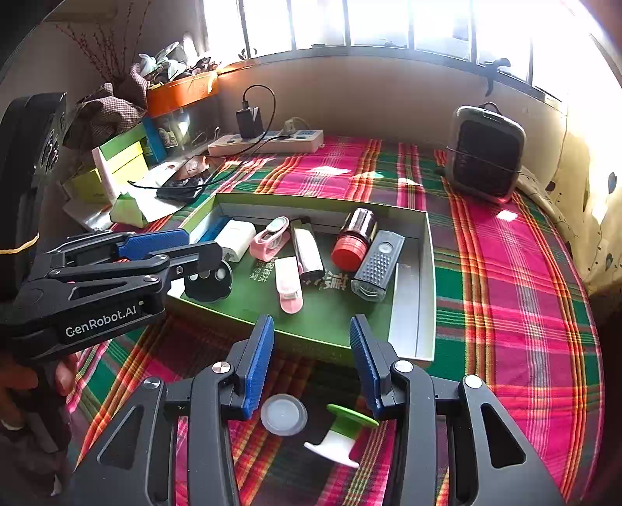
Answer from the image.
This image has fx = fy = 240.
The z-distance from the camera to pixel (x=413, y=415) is 5 centimetres.
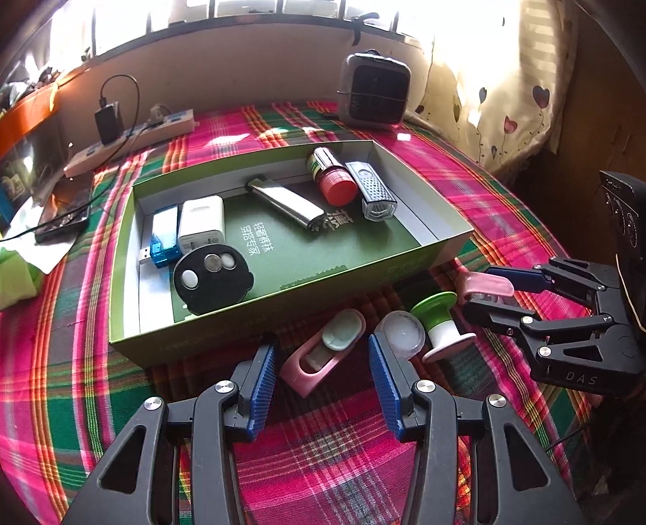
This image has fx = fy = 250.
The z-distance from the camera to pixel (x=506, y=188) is 32 centimetres.
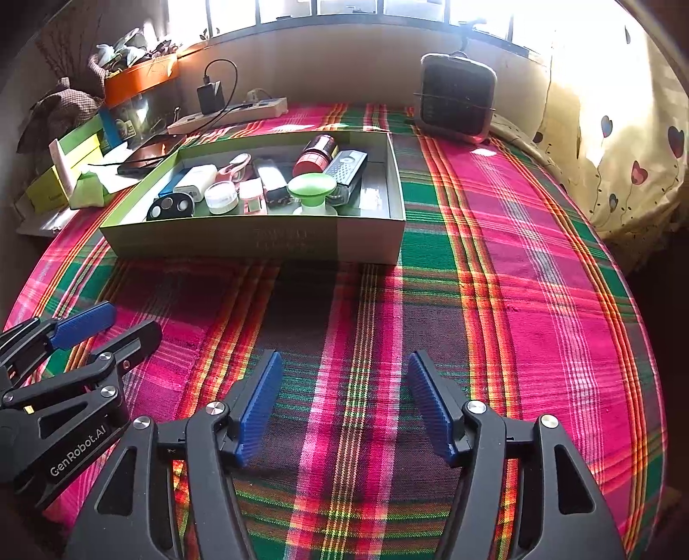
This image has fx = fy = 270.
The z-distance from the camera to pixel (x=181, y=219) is 14 centimetres.
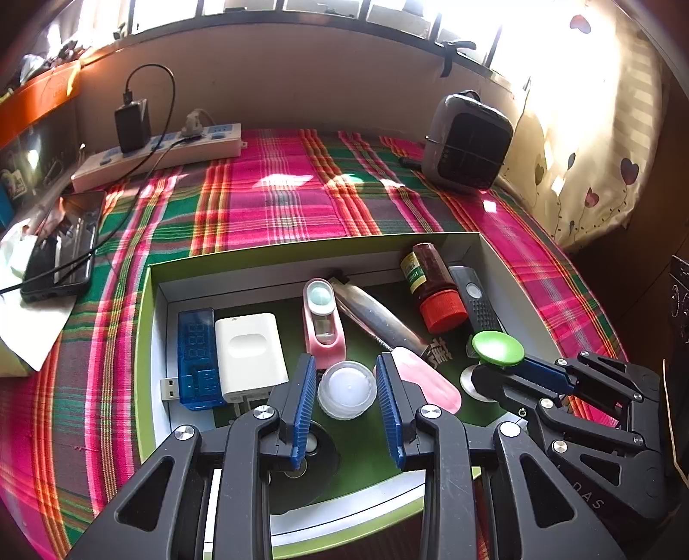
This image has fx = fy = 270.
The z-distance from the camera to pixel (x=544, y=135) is 38 centimetres.
